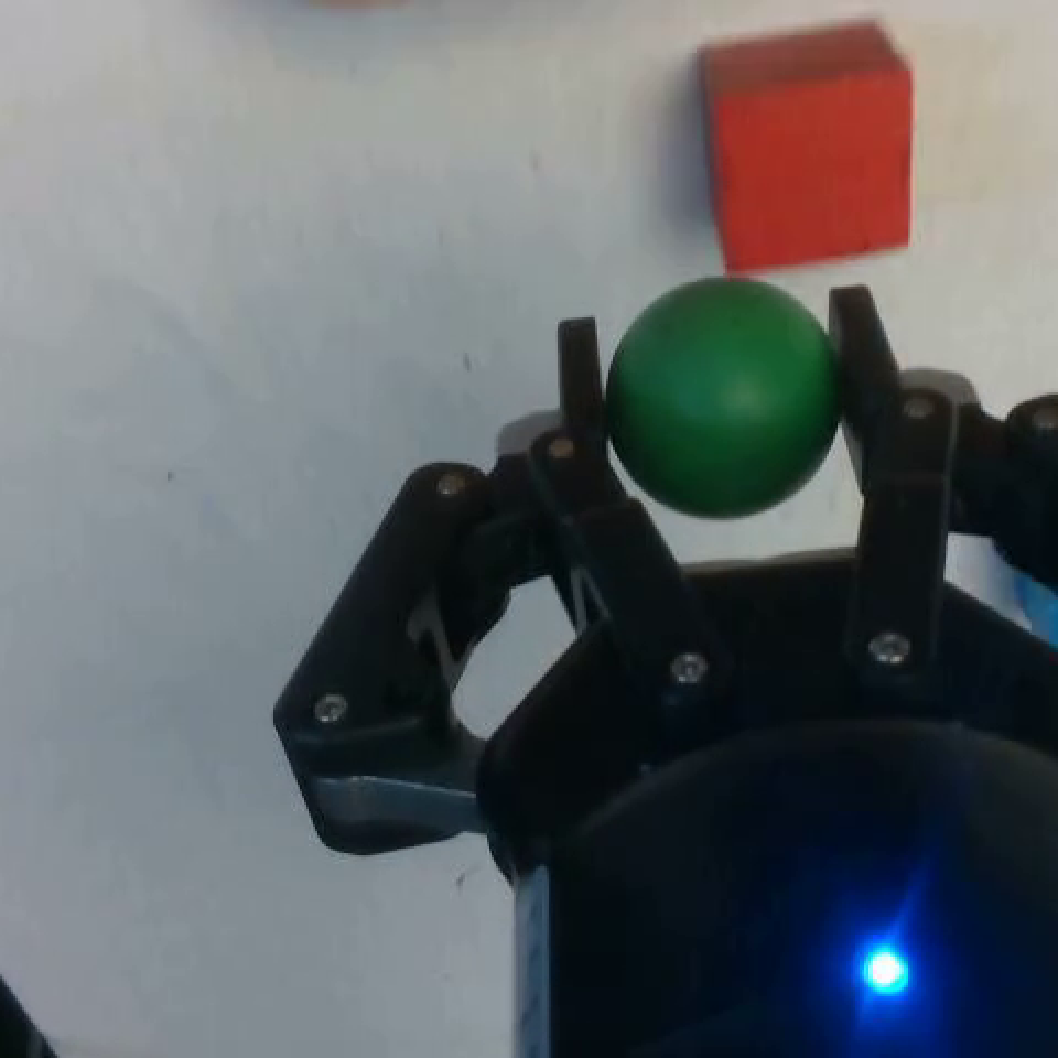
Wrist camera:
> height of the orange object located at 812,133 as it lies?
approx. 4.9 centimetres
